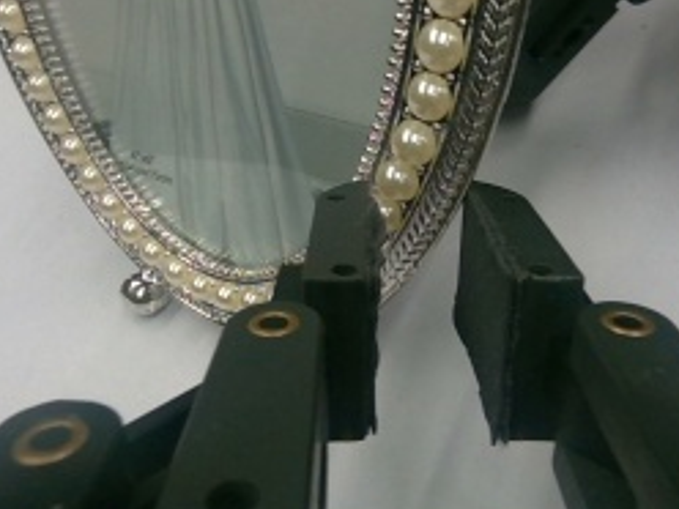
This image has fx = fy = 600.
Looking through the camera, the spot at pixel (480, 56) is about 0.096 metres away.
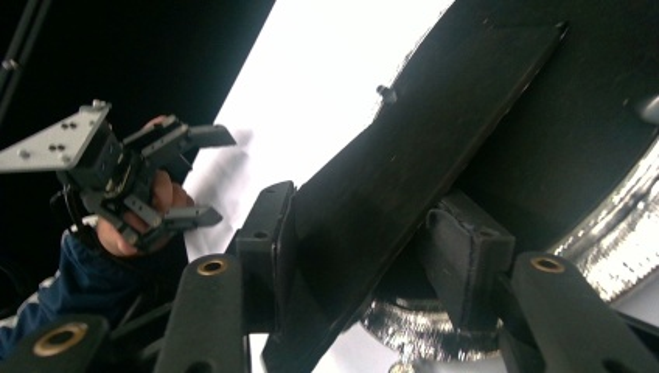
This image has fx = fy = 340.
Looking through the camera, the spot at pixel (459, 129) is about 0.093 metres away.
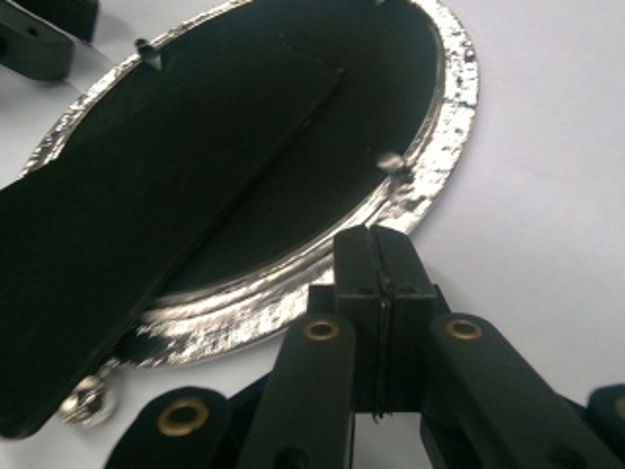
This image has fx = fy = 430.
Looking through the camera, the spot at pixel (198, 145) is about 0.134 metres away.
